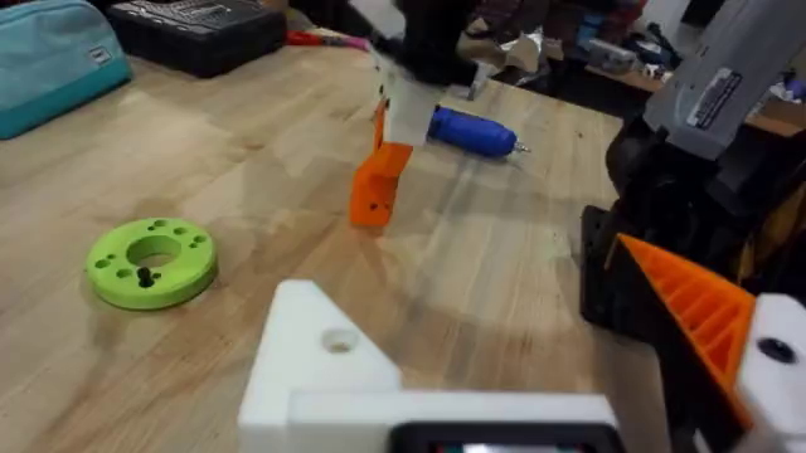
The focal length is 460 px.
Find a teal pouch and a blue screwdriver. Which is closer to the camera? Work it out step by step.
Teal pouch: at (49, 57), depth ≈ 49.6 cm
Blue screwdriver: at (474, 130), depth ≈ 61.3 cm
Comparison: 49.6 < 61.3
Closer to the camera: teal pouch
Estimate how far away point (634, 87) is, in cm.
164.8
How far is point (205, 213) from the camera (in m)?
0.428
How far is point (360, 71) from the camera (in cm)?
80.2
